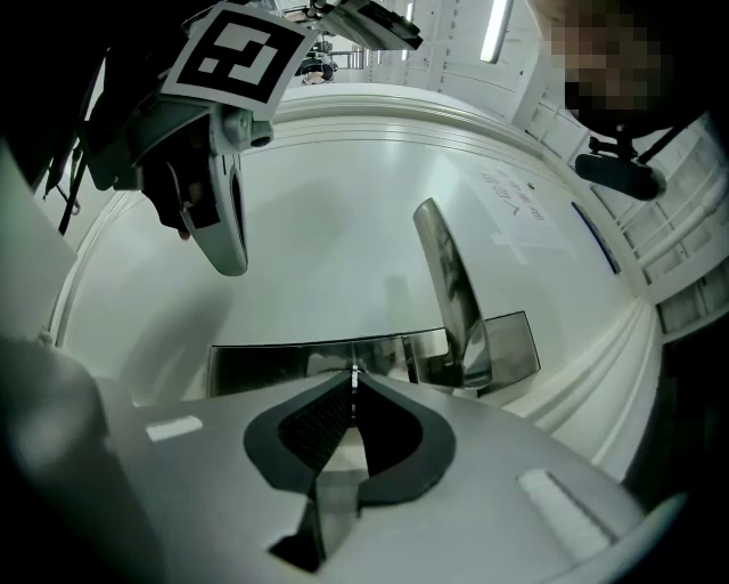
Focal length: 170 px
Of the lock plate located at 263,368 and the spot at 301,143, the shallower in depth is the lock plate located at 263,368.
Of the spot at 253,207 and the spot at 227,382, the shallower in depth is the spot at 227,382.
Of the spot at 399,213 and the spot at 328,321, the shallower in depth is the spot at 328,321.
